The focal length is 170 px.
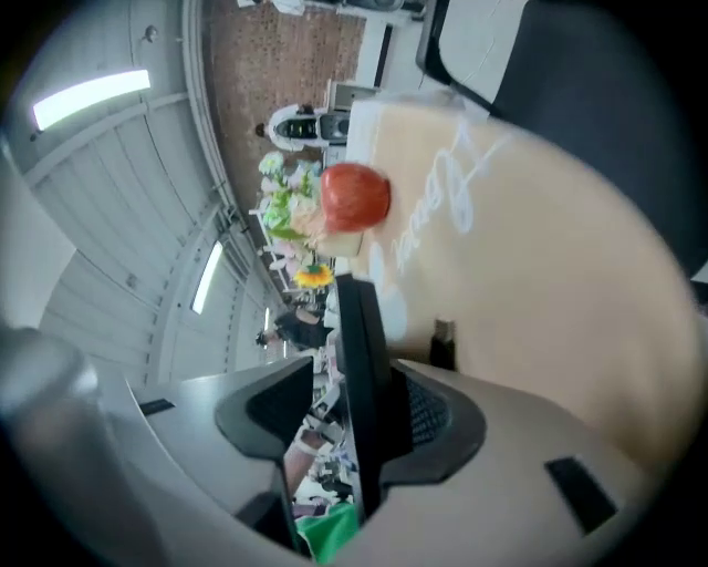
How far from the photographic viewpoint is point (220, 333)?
2991mm

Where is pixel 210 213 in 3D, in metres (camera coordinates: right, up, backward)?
(-2.465, 1.162, -2.328)

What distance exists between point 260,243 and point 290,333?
10.566 ft

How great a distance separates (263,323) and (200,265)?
302.3 centimetres

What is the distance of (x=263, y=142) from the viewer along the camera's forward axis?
6.955ft

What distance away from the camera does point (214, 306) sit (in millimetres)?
2812

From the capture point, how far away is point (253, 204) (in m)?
3.073

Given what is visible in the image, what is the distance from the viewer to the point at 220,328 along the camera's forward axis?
300.4 cm

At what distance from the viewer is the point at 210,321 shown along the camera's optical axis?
266.1cm

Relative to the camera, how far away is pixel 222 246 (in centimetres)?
283.9

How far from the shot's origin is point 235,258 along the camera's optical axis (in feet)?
10.976

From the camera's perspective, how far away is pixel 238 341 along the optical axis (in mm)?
3780

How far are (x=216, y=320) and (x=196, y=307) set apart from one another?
1.289 metres

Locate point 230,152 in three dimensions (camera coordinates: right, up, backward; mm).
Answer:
(-2068, 2189, -2094)

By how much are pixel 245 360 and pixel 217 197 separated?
13.818 feet

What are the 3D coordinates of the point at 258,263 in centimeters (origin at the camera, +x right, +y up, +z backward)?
(-264.8, 45.9, -444.1)
